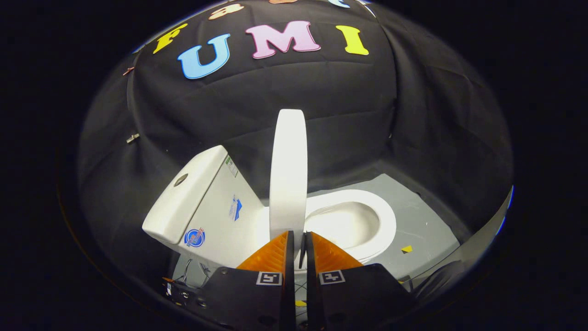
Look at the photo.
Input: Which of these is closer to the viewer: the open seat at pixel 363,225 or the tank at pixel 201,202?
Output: tank
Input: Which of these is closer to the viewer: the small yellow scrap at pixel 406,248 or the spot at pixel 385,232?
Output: spot at pixel 385,232
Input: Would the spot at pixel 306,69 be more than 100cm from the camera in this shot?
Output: nope
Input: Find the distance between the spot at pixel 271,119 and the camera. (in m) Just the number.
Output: 0.80
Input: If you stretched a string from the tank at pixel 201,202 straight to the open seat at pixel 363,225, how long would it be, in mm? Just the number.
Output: 601
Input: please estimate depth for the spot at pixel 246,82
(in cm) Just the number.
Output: 63
